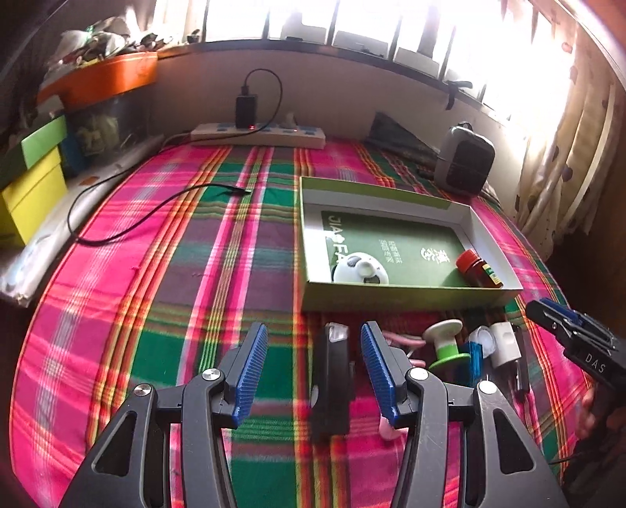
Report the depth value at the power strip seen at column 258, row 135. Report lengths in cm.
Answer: Estimated at 38.3 centimetres.
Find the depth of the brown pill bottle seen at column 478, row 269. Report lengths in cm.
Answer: Maybe 20.4 centimetres.
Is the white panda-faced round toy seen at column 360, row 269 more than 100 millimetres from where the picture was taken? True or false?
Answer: true
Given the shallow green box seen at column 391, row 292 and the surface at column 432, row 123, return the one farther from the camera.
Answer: I'd go with the surface at column 432, row 123.
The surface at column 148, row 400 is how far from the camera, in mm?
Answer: The surface at column 148, row 400 sits about 56 millimetres away.
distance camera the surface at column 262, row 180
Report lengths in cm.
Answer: 29.8 centimetres.
